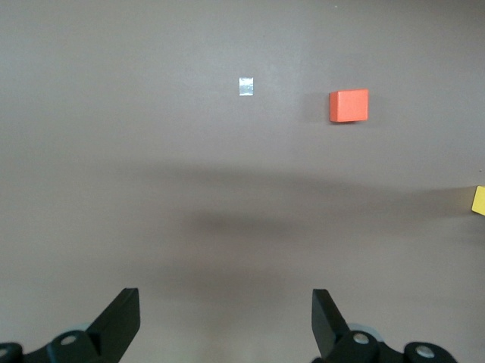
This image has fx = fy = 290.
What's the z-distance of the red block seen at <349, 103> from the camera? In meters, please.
0.468
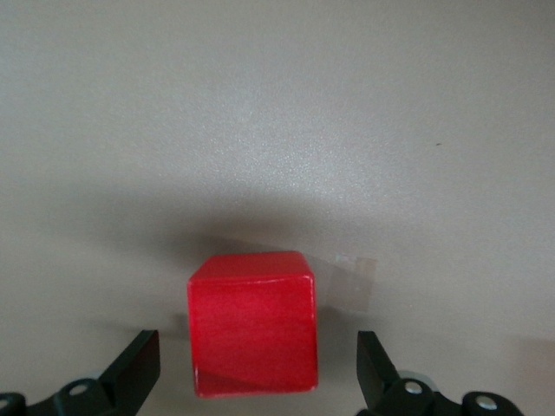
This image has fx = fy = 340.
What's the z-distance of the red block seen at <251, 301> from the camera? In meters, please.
0.126
